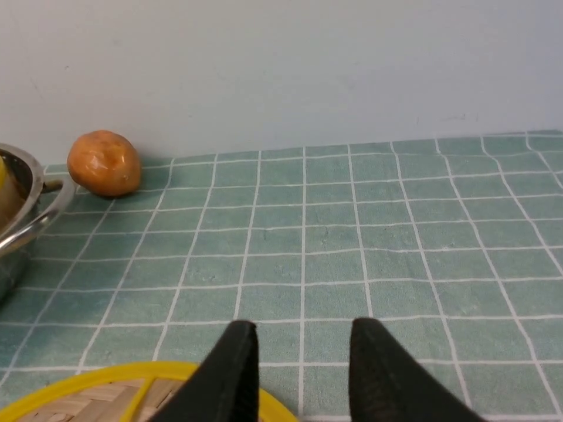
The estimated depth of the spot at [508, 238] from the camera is 39.1 cm.
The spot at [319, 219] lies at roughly 45.3 cm from the camera.
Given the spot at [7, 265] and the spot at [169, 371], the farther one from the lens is the spot at [7, 265].
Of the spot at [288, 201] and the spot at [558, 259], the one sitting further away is the spot at [288, 201].
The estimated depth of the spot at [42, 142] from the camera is 60.0 cm.
